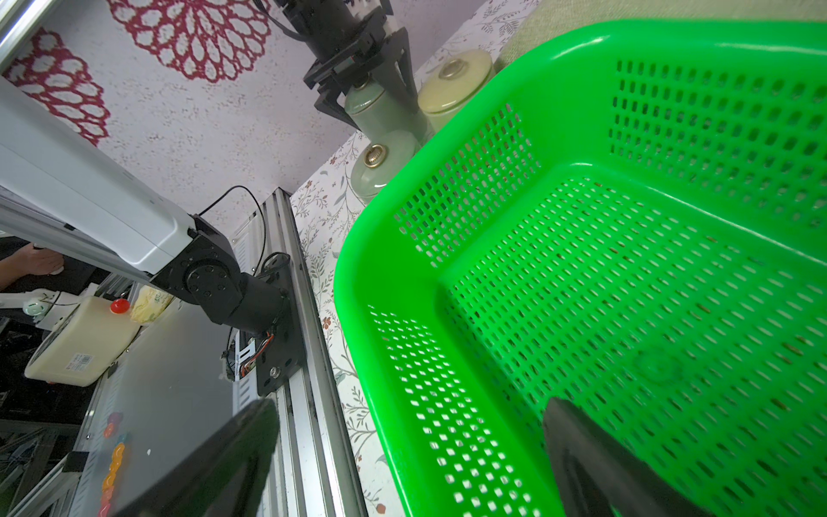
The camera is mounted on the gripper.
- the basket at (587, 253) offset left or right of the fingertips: right: 138 mm
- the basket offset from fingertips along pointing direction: 143 mm
